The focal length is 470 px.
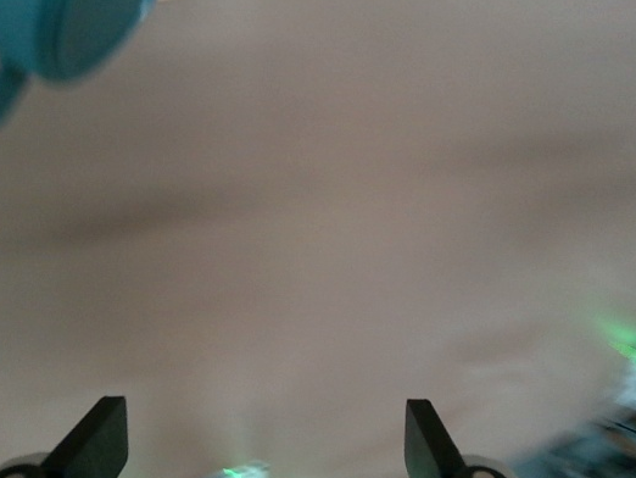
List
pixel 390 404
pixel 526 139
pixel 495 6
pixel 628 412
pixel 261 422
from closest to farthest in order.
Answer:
pixel 495 6 → pixel 526 139 → pixel 261 422 → pixel 390 404 → pixel 628 412

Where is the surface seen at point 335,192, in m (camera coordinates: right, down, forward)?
(0.018, -0.050, 0.505)

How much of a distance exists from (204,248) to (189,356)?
0.452 ft

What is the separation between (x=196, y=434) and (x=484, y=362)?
0.469 metres

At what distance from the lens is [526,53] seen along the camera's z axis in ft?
1.725

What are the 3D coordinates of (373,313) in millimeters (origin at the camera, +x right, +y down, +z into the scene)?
(71, 97, 619)

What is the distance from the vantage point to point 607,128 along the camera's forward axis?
643mm

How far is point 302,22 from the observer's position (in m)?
0.406

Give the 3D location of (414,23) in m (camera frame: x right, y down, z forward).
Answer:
(0.093, -0.207, 0.452)

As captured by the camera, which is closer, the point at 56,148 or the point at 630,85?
the point at 56,148

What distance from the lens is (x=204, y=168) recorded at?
1.414 ft

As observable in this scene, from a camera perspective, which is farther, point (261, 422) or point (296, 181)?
point (261, 422)

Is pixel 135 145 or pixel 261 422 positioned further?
pixel 261 422

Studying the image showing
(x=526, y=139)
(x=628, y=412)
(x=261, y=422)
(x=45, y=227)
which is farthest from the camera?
(x=628, y=412)

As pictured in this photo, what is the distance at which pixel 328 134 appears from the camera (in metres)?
0.469

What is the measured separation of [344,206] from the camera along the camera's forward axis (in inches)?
20.41

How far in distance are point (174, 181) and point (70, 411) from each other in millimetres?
280

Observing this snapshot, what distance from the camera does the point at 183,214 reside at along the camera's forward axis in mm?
442

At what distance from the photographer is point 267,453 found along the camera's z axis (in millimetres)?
662

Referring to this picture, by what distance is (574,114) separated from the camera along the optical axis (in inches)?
23.73

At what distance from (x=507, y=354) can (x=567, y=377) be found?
226 mm

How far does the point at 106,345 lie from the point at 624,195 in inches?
29.54

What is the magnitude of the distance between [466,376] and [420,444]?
2.303 feet
